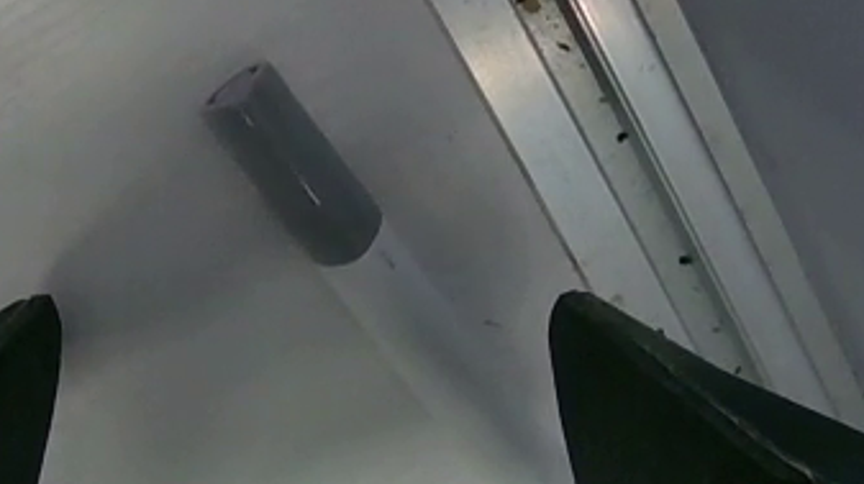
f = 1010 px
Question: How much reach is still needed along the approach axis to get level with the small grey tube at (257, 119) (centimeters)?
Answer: 1.5 cm

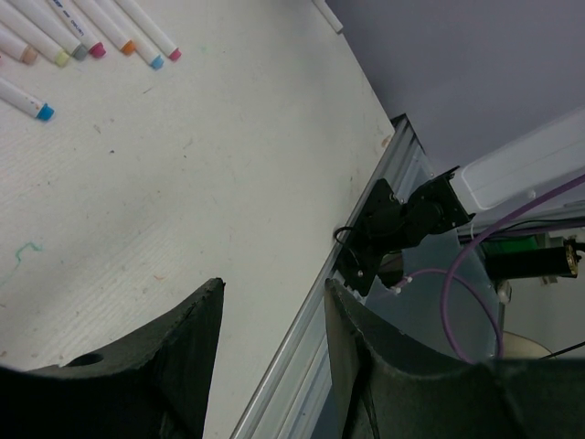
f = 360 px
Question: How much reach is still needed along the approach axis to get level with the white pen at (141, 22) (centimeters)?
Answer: 27.4 cm

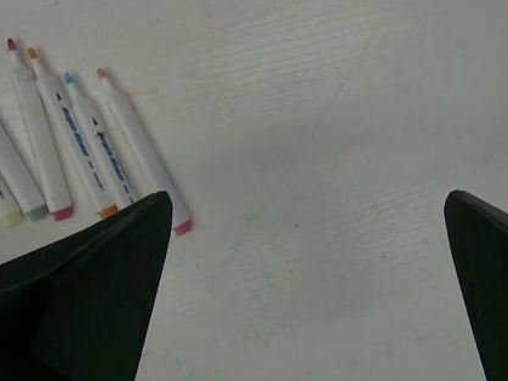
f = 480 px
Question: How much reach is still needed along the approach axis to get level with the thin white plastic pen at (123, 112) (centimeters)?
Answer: 10.7 cm

